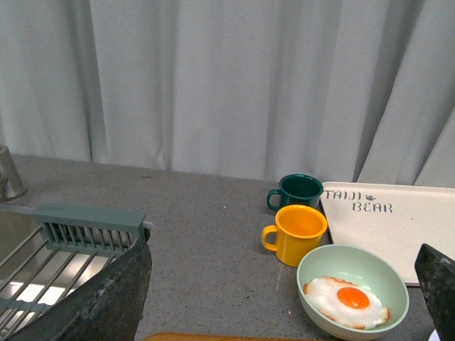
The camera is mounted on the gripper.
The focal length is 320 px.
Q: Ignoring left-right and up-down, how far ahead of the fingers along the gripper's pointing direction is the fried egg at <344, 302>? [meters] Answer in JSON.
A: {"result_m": 0.198}
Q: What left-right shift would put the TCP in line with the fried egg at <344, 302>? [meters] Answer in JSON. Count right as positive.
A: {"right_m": 0.107}
